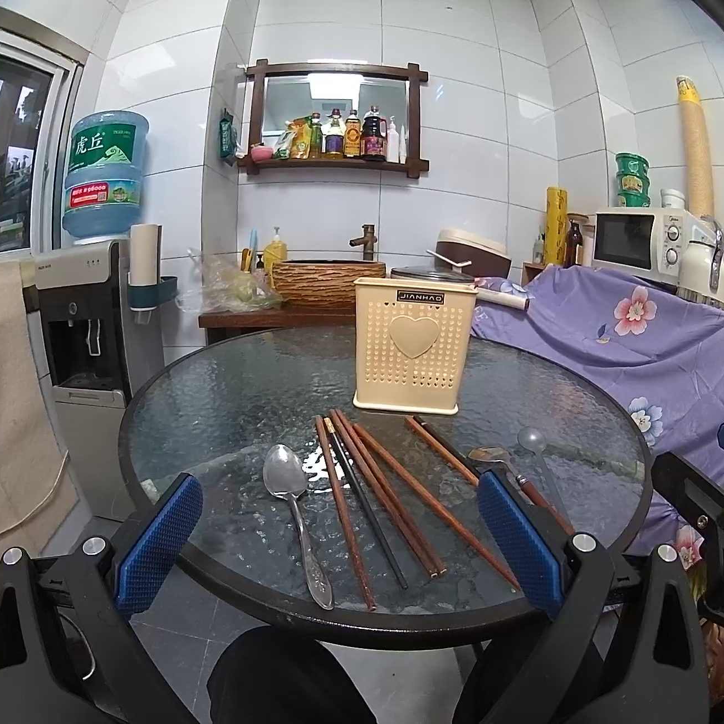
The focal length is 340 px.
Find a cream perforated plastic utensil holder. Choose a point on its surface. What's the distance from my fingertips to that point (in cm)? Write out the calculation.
Where the fingertips would meet: pixel (341, 464), depth ≈ 13.1 cm
Cream perforated plastic utensil holder: pixel (412, 348), depth ≈ 39.0 cm
Ahead = object depth - fingertip depth = 39.0 - 13.1 = 25.9 cm
Right of the fingertips ≈ 8.2 cm
Down from the fingertips ≈ -6.5 cm
Total distance = sqrt(ahead^2 + right^2 + down^2) = sqrt(25.9^2 + 8.2^2 + (-6.5)^2) = 27.9 cm
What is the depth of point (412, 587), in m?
0.186
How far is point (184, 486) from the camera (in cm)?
9.7
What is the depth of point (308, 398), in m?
0.454
